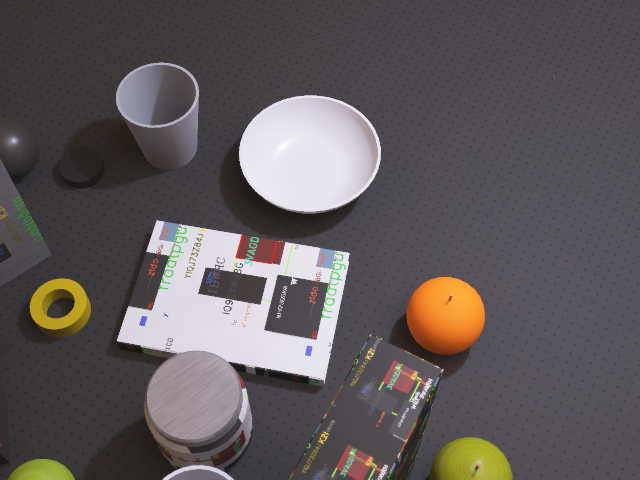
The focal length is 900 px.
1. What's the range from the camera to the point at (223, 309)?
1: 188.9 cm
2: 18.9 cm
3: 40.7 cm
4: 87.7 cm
4
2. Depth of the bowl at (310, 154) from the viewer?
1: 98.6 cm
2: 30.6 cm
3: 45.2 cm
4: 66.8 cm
1
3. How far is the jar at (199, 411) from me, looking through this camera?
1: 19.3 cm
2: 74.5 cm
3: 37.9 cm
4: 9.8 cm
2
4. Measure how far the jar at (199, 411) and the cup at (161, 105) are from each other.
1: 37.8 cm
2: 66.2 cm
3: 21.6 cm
1
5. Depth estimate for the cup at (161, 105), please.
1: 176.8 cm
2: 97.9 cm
2
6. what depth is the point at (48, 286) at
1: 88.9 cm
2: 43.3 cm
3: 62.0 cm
1
